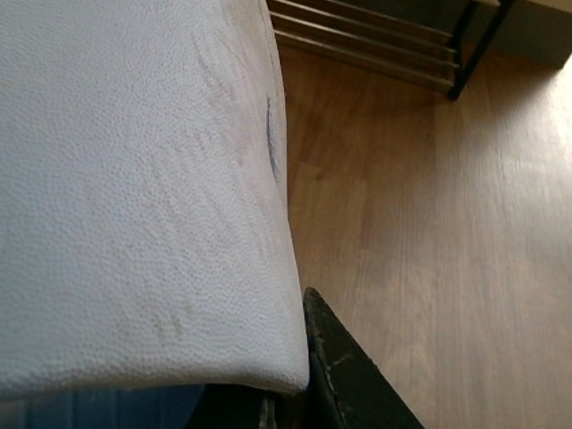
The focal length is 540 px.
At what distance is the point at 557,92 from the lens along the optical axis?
1.09m

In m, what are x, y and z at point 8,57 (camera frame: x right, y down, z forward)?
(-0.033, -0.019, 0.060)

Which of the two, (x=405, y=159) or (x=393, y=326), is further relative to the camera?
(x=405, y=159)

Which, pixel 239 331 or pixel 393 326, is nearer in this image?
pixel 239 331

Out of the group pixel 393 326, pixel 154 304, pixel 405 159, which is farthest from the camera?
pixel 405 159

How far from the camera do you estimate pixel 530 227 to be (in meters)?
0.82

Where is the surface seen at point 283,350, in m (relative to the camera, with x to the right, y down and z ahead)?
(0.000, 0.018, 0.073)

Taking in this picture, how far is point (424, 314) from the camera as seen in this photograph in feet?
2.21

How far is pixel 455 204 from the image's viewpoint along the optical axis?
80.6 centimetres

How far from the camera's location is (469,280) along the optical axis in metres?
0.73

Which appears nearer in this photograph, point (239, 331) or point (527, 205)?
point (239, 331)

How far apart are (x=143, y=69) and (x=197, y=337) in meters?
0.03

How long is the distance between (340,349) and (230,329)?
18 millimetres

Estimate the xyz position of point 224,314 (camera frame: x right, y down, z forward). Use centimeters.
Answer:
(-0.7, 1.2, 6.6)

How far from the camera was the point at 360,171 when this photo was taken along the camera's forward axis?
2.608 feet

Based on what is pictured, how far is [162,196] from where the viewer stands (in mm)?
63

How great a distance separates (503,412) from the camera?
2.050ft

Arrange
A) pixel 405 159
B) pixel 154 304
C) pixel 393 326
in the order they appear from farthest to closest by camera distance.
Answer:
pixel 405 159, pixel 393 326, pixel 154 304

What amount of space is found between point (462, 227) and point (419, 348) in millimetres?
216

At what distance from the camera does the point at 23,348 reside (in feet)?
0.17

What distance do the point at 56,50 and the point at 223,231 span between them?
3.0 centimetres

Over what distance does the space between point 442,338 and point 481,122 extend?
0.45 metres

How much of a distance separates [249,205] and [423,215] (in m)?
0.73
